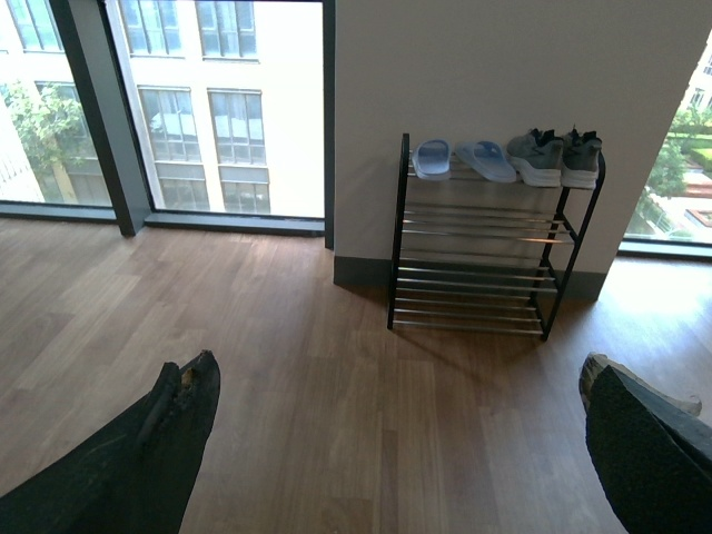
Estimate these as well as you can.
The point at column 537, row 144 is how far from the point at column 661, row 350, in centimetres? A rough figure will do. 66 centimetres
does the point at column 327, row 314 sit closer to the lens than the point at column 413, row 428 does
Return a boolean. False
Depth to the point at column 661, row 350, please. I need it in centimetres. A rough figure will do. 118 centimetres
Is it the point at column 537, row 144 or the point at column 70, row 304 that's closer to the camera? The point at column 537, row 144
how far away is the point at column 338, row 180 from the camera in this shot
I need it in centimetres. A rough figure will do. 122 centimetres
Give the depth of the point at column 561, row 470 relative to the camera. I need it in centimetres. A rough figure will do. 90 centimetres
